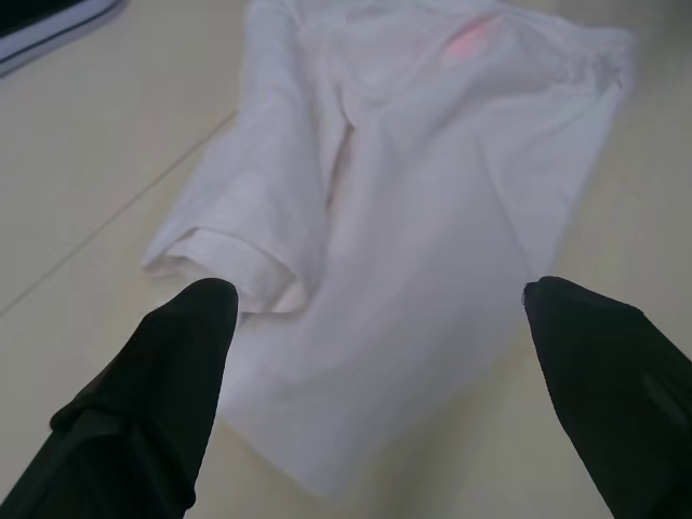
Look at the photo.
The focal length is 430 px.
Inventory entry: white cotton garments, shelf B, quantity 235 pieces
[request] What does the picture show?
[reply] A white piece of clothing lies on a pale, light-coloured surface, with two dark gripper fingers reaching in from the bottom corners.
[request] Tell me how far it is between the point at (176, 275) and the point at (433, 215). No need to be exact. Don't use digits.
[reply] fifteen centimetres
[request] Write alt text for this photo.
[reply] A white garment on a pale surface between two dark gripper fingers.
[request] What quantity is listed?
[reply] 235 pieces
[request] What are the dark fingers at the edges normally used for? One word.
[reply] Gripping
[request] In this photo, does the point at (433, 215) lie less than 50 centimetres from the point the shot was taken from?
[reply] yes
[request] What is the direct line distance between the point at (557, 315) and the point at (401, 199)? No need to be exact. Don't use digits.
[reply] seventeen centimetres
